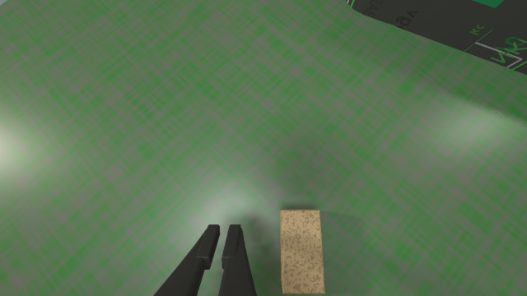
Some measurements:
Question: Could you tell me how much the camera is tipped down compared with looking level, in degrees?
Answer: 76 degrees

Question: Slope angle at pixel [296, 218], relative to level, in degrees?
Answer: 0 degrees

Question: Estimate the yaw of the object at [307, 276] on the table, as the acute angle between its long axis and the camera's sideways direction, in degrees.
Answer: 90 degrees

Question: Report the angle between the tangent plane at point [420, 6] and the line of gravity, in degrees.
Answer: 0 degrees

